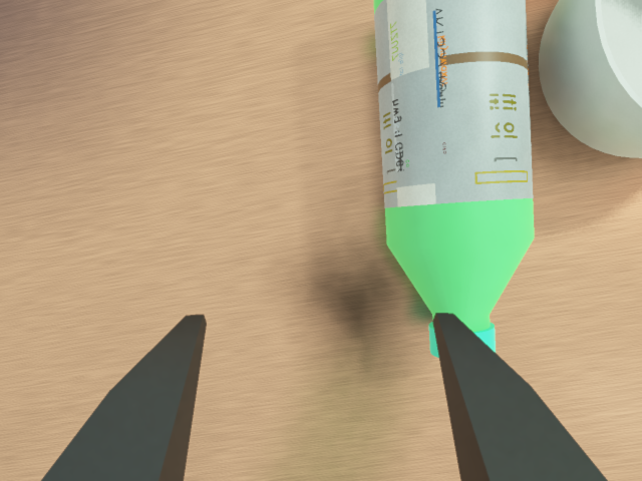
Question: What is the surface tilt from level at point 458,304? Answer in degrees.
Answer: 32

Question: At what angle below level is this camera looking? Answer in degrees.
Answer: 84

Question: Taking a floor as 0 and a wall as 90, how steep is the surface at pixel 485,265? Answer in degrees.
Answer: 31

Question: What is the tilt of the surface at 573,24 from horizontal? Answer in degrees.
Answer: 86

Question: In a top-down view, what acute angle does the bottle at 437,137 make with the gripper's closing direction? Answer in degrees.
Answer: 87

